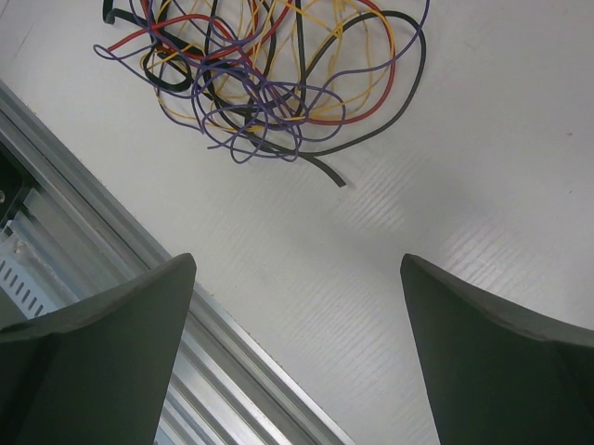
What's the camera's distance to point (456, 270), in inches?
9.8in
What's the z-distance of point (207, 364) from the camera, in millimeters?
309mm
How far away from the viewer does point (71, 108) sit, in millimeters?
342mm
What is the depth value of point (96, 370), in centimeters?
8.1cm
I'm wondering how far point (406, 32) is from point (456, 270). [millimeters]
169mm
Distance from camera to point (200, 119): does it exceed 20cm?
Yes
